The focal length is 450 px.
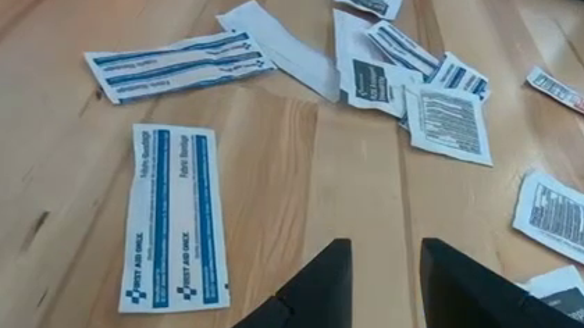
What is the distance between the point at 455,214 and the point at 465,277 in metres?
0.134

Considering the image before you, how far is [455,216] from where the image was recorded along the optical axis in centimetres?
20.3

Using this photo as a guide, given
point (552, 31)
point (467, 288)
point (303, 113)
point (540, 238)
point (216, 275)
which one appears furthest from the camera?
point (552, 31)

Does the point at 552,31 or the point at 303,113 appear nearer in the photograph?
the point at 303,113

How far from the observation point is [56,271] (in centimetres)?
15.6

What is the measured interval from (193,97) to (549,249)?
0.187 metres

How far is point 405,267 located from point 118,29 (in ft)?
0.646

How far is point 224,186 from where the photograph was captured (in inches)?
7.59

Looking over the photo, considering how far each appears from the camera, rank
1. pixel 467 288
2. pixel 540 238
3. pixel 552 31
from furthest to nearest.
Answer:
pixel 552 31
pixel 540 238
pixel 467 288

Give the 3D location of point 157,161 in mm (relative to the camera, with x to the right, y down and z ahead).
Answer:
(-55, -1, 197)

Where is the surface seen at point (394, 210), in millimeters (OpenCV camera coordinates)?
(46, 21, 199)

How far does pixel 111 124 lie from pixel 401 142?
13.8cm

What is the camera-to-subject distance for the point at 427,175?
0.219 meters

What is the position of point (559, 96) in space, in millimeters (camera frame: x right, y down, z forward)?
(189, -48, 299)

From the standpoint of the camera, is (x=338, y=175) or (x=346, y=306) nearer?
(x=346, y=306)

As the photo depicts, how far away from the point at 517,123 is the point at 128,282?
0.235m

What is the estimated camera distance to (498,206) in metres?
0.213

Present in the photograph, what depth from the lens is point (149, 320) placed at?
0.148 meters

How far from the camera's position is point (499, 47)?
1.110 feet

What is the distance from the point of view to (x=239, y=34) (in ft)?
0.896

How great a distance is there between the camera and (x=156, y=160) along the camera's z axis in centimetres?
19.7

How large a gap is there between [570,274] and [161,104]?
204mm

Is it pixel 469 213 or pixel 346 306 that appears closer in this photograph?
pixel 346 306
